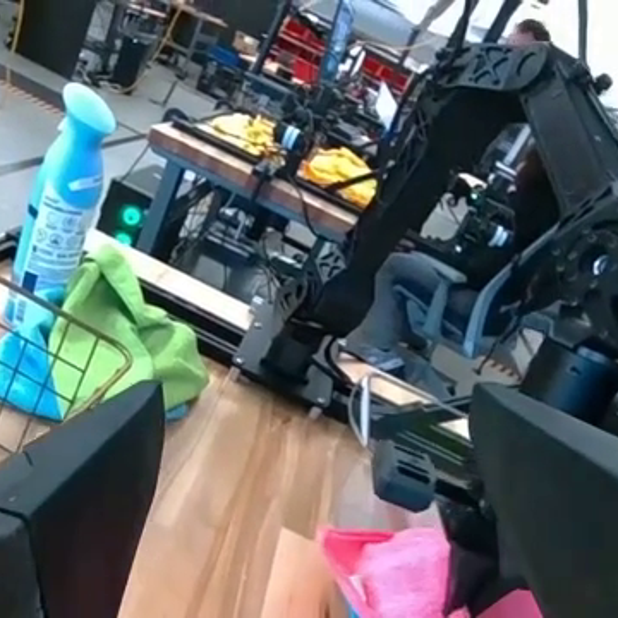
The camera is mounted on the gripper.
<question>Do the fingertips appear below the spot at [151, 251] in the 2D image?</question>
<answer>Yes.</answer>
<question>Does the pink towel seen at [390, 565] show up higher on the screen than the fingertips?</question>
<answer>No.</answer>
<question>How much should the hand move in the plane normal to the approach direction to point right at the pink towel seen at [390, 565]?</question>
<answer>8.0 centimetres right, 27.4 centimetres down.</answer>
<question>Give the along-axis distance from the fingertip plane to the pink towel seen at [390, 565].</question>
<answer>Roughly 24.0 centimetres.</answer>
